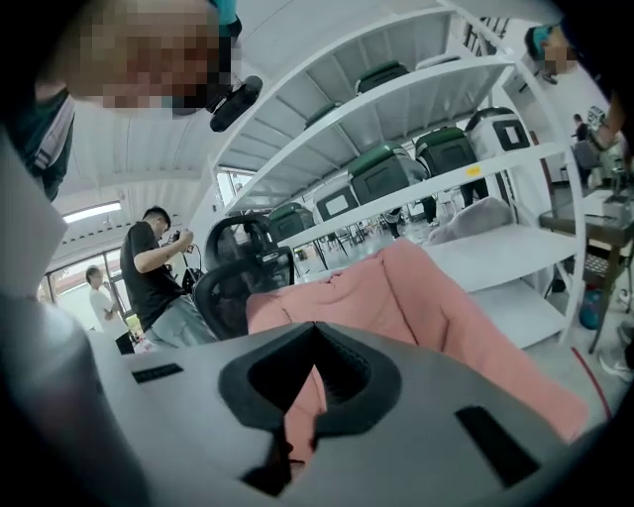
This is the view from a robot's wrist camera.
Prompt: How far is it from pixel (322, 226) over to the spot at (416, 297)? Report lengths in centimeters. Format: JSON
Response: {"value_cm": 44.6}

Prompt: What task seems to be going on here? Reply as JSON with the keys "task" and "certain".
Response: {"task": "possibly handling or arranging a pink cloth or garment with a gripper", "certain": false}

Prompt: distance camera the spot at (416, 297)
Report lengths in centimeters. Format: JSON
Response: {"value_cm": 38.2}

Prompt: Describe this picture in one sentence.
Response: A wide-angle view from a gripper shows a pink piece of fabric in front of a black mesh chair and white metal shelves holding bins, with several people around the room.

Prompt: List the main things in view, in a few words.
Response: Pink fabric, gripper, mesh chair, white shelves, bins, people, ceiling light

